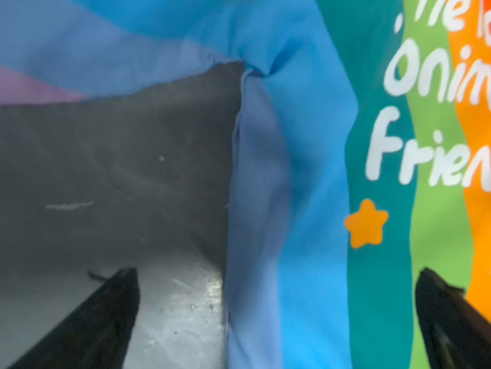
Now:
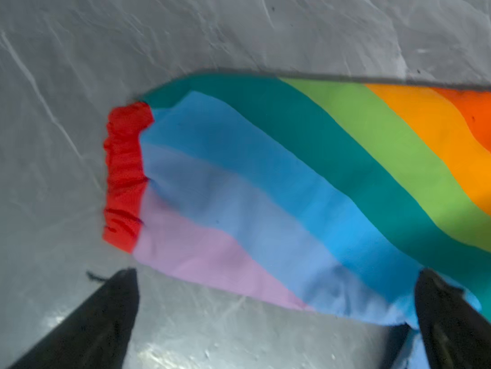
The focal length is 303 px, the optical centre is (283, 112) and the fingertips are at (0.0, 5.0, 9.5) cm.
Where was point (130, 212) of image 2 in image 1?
out of view
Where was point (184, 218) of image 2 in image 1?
out of view
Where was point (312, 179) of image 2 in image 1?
out of view
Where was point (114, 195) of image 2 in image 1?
out of view
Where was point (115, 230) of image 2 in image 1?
out of view
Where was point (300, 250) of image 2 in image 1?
[44, 20]
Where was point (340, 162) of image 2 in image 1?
out of view
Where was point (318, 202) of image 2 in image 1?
out of view
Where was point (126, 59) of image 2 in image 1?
out of view
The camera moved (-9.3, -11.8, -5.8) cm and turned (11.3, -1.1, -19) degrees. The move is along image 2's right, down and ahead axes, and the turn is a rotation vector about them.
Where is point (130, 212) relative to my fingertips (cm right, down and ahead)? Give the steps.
Match in image 1: out of view, so can't triangulate
Estimated depth ~ 16.6 cm
Right of the camera ~ -8.4 cm
Down from the camera ~ 5.1 cm
From the fingertips = (right, down, depth) - fingertips = (-8.4, 5.1, 16.6) - (0.0, 5.0, 9.5) = (-8.4, 0.1, 7.1) cm
Would the fingertips close on that exact spot? no
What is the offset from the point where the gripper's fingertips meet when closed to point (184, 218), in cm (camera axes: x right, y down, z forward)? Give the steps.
Match in image 1: out of view, so can't triangulate
Estimated depth ~ 16.6 cm
Right of the camera ~ -5.4 cm
Down from the camera ~ 5.4 cm
From the fingertips = (right, down, depth) - fingertips = (-5.4, 5.4, 16.6) - (0.0, 5.0, 9.5) = (-5.4, 0.4, 7.1) cm
Would the fingertips close on that exact spot? no
